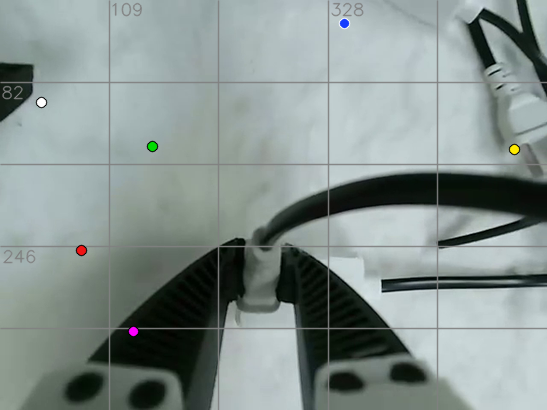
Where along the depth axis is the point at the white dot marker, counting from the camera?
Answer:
roughly 18.3 cm
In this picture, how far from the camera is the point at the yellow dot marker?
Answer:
roughly 17.2 cm
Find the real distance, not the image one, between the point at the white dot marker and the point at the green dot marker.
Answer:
roughly 5.7 cm
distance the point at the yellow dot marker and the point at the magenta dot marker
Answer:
roughly 17.0 cm
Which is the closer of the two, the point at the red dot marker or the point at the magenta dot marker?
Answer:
the point at the magenta dot marker
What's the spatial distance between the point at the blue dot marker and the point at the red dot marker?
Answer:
roughly 16.0 cm
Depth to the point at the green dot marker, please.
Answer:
roughly 17.9 cm
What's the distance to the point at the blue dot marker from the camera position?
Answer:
roughly 18.6 cm
